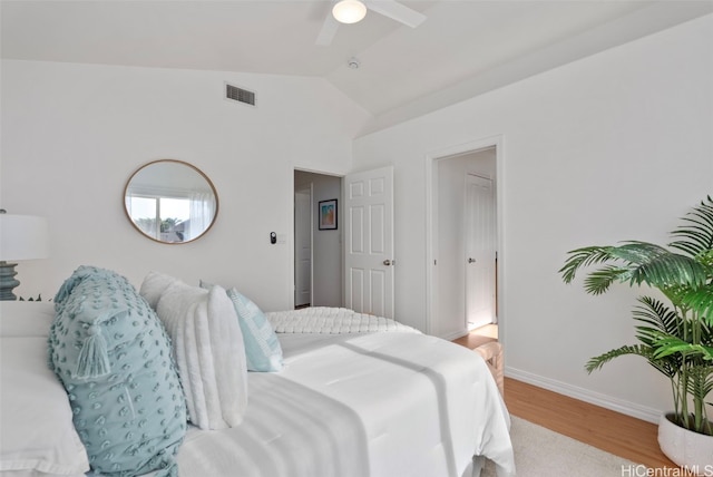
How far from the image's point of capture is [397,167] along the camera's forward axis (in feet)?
12.7

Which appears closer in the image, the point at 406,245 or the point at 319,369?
the point at 319,369

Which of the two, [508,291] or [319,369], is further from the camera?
[508,291]

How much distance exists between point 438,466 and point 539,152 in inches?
97.4

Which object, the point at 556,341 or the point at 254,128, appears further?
the point at 254,128

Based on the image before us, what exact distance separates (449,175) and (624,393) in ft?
8.29

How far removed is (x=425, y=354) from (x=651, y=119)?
222 centimetres

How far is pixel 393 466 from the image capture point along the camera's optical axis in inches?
43.9

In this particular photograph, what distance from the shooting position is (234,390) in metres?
1.05

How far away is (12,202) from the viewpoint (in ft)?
7.82

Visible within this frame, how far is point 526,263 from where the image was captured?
9.20ft

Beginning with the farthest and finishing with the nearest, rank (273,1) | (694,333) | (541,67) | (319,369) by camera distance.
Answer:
(541,67) → (273,1) → (694,333) → (319,369)

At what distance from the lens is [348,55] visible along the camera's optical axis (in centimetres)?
341

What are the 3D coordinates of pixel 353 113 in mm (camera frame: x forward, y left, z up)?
(4293, 36, 1622)

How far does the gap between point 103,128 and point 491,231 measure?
175 inches

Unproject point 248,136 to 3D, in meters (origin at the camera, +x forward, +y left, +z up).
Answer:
(3.46, 1.12, 1.06)

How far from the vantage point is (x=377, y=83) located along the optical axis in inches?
149

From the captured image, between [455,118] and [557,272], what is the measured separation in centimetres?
174

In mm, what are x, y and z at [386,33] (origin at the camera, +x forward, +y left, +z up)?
(3076, -274, 1896)

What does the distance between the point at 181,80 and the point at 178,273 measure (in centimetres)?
177

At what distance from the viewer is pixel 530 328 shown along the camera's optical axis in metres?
2.78

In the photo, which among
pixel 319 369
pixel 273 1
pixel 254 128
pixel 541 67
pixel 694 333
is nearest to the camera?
pixel 319 369

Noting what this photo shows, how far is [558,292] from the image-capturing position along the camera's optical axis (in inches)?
103
